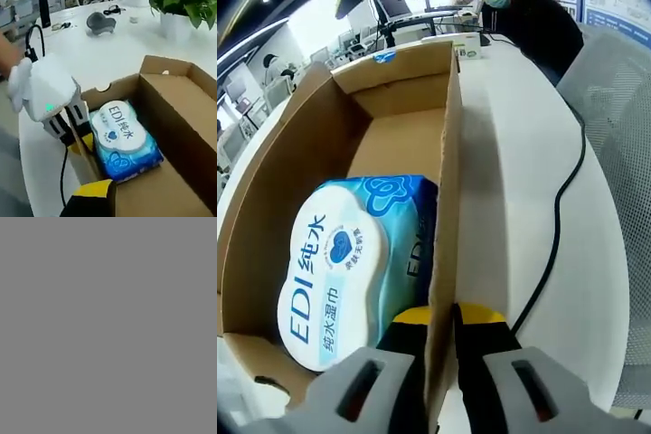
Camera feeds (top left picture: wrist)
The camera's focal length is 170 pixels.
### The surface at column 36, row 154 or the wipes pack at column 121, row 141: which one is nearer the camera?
Going with the wipes pack at column 121, row 141.

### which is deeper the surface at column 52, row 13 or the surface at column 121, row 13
It's the surface at column 52, row 13.

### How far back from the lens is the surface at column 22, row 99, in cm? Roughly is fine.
Close to 17 centimeters.

